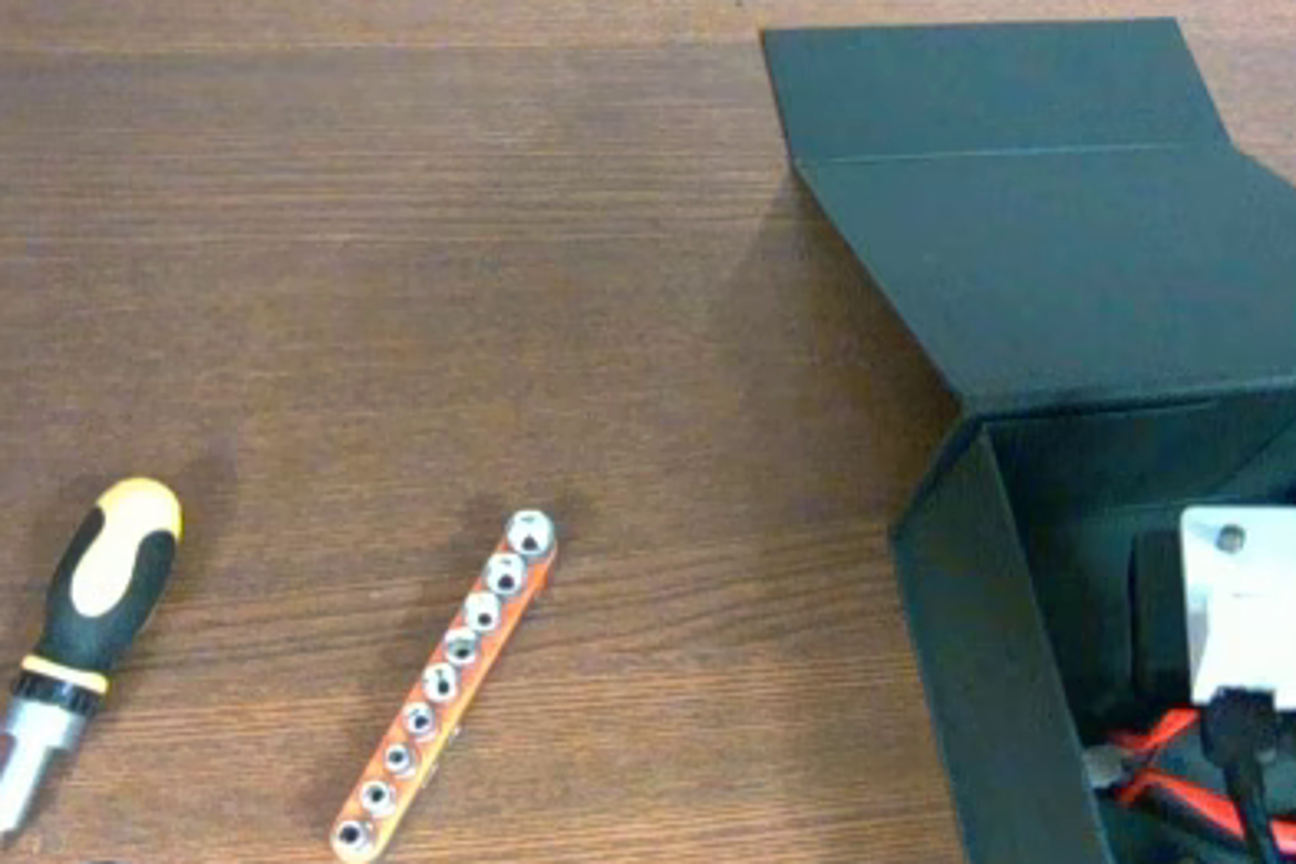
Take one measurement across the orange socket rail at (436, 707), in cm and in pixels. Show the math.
Actual size ≈ 11.9 cm
Opposite edges: (346, 863), (547, 518)
Size in pixels = √((547 − 346)² + (863 − 518)²) = 399 px
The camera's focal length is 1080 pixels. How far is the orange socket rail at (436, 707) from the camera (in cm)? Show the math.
Distance from the camera = focal length × actual size / size in pixels = 1080 × 11.9 / 399 = 32.2 cm
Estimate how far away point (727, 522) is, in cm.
37.5
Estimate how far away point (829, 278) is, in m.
0.422
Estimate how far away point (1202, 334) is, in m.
0.341
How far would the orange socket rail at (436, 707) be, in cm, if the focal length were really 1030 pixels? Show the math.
Distance from the camera = focal length × actual size / size in pixels = 1030 × 11.9 / 399 = 30.7 cm
